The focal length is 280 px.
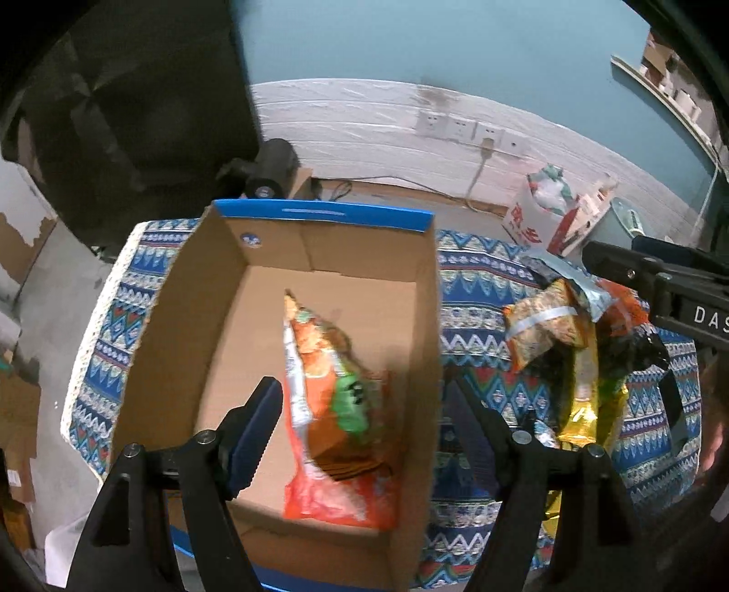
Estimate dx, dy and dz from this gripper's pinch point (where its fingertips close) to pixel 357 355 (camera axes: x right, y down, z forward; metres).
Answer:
(-0.005, 0.016, 0.155)

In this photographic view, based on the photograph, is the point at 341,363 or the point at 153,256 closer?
the point at 341,363

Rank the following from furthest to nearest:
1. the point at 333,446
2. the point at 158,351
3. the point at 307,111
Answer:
the point at 307,111 > the point at 158,351 > the point at 333,446

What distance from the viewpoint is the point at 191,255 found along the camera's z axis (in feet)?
0.75

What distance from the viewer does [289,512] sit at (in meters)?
0.19

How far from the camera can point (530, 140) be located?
615mm

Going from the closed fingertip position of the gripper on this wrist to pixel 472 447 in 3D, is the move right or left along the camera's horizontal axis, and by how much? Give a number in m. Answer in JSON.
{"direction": "right", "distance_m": 0.037}

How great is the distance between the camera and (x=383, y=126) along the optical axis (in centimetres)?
70.3

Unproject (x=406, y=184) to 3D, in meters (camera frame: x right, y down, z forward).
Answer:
(0.149, -0.419, 0.888)

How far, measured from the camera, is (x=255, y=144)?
2.428ft

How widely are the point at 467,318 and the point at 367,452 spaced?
7.11 inches

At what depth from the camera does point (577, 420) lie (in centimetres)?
18.6

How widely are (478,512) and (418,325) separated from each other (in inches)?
7.71

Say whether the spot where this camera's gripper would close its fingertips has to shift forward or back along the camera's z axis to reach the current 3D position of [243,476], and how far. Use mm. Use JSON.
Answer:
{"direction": "back", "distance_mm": 63}

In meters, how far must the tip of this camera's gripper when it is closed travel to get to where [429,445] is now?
0.07

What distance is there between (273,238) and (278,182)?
50.9 cm

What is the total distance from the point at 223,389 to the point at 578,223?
1036mm

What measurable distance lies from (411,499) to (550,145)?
0.93m

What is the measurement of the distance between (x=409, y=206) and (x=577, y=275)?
0.72 m

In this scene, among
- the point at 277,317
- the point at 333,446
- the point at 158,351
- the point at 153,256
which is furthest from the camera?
the point at 153,256

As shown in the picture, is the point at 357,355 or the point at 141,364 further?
the point at 357,355

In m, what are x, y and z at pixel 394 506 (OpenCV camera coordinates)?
(0.026, 0.161, 0.183)

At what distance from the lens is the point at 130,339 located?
0.29 meters

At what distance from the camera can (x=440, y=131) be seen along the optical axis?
0.68 meters

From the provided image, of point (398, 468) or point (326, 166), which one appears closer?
point (398, 468)

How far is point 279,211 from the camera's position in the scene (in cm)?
25.2

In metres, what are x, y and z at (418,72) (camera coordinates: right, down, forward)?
(0.147, -0.615, 0.531)
